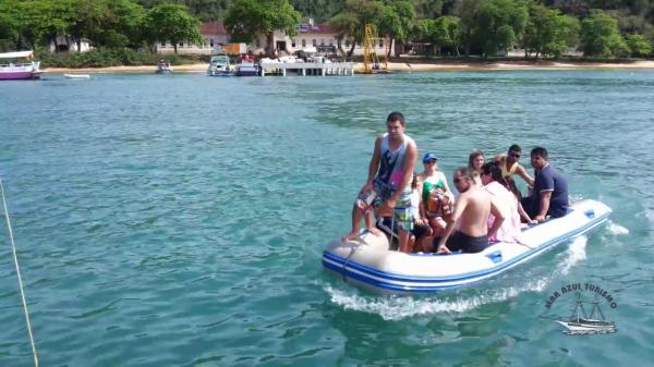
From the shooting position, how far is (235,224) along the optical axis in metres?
12.4

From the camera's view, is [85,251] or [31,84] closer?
[85,251]

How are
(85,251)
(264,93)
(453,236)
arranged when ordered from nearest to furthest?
(453,236)
(85,251)
(264,93)

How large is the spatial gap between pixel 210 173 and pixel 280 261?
7.85 meters

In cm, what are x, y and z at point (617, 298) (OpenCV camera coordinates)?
(419, 167, 884)

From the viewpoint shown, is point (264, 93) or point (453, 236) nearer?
point (453, 236)

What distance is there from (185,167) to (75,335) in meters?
11.1

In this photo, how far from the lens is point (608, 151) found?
69.6 ft

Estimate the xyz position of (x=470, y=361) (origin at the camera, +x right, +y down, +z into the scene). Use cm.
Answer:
(167, 207, 713)

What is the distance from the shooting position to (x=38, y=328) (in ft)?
26.1

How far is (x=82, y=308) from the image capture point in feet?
27.9

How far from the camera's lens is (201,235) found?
1169 cm

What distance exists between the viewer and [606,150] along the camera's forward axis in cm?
2145

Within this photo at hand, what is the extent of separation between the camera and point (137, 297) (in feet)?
29.1

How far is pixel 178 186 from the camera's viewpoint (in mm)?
15805

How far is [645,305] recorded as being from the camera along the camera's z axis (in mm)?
8656

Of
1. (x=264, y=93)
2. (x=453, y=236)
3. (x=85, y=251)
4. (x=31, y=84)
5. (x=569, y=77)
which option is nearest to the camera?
(x=453, y=236)

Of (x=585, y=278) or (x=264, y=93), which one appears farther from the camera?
(x=264, y=93)

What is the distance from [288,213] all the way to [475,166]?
495 cm

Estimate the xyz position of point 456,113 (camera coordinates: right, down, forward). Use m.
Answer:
(7.02, -3.79, 33.34)

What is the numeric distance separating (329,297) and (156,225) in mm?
4998

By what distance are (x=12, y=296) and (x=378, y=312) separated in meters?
5.30

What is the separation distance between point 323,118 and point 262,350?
81.4ft
